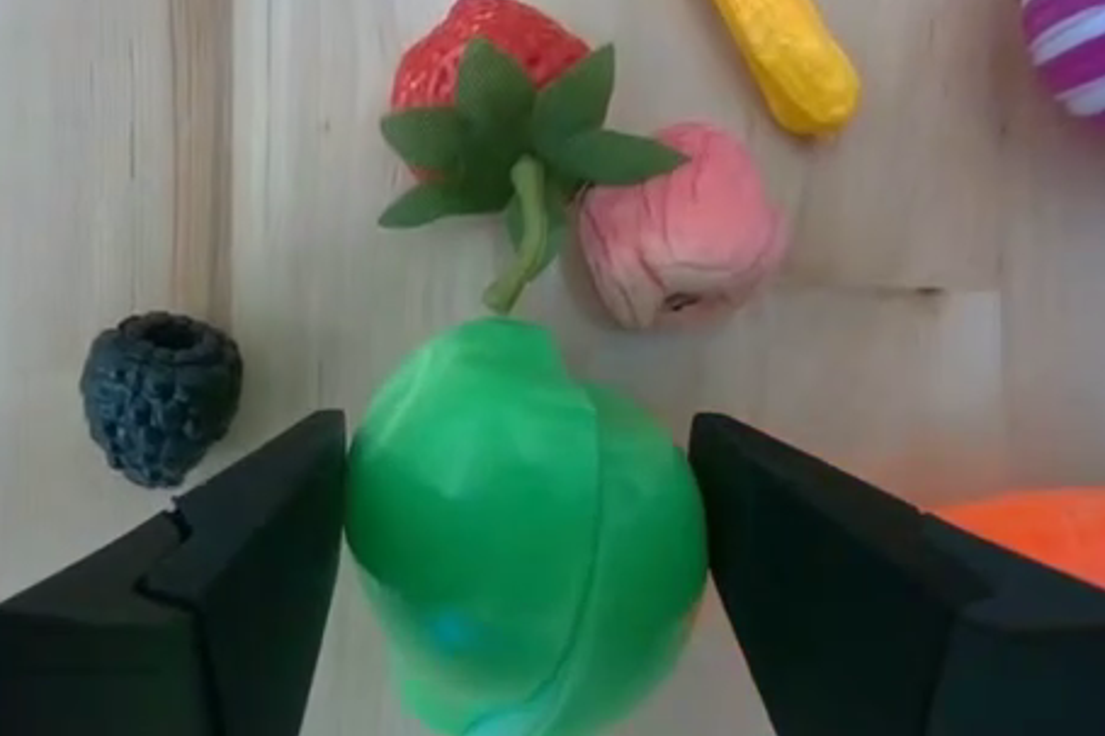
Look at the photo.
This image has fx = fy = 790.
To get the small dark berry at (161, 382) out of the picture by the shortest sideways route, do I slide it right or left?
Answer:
left
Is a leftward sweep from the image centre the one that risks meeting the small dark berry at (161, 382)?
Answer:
yes
